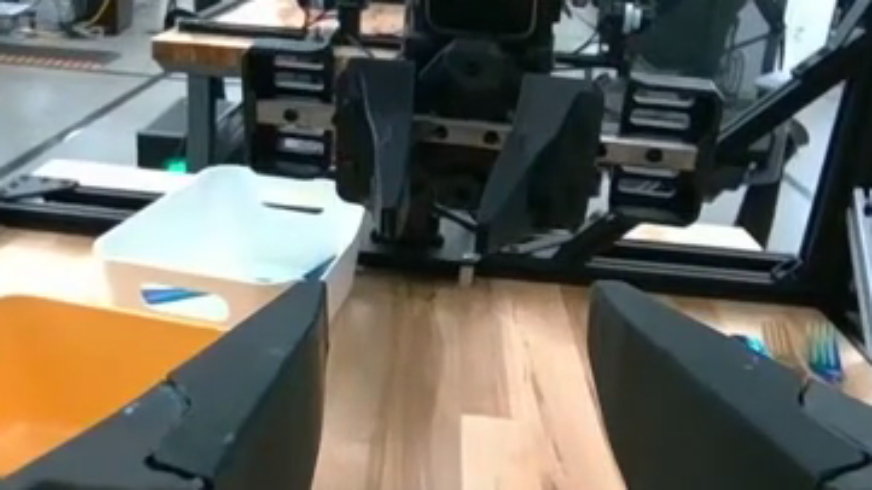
Q1. How much should the end effector move right or left, up or down, and forward or back to get to the orange bin at pixel (30,365)?
A1. 21.5 centimeters to the left, 18.9 centimeters down and 27.6 centimeters forward from the fingertips.

